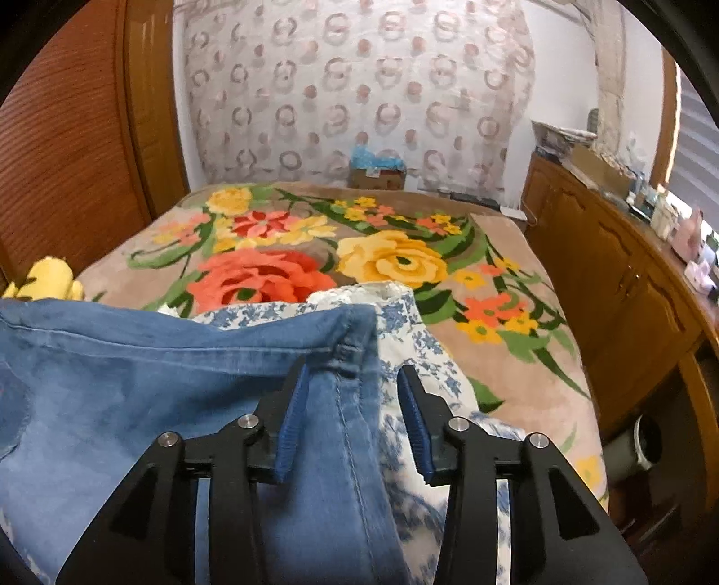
depth check: the spot at pixel (x=521, y=161) beyond the spot at pixel (x=346, y=295)? Return a boolean.

True

What's the range from the camera to the spot at pixel (x=458, y=157)? Use centimetres.

Roughly 149 cm from the viewpoint.

need distance the spot at pixel (x=328, y=463) to the spot at pixel (x=340, y=523)
Use centimetres.

3 cm

Determine whether the spot at pixel (x=521, y=181) or the spot at pixel (x=328, y=463) is closer to the camera.

The spot at pixel (x=328, y=463) is closest.

Distance from the spot at pixel (x=274, y=112) to the spot at pixel (x=521, y=161)? Use centimetres.

It comes to 167 cm.

What's the depth to the spot at pixel (x=340, y=523)? Use centimetres.

Around 10 cm.

What is the distance between the camera and the spot at pixel (x=274, y=112)? Use centimetres.

Roughly 145 cm from the viewpoint.

How far is the spot at pixel (x=521, y=181) away from the spot at pixel (x=458, y=157)? Use centimetres.

51 cm

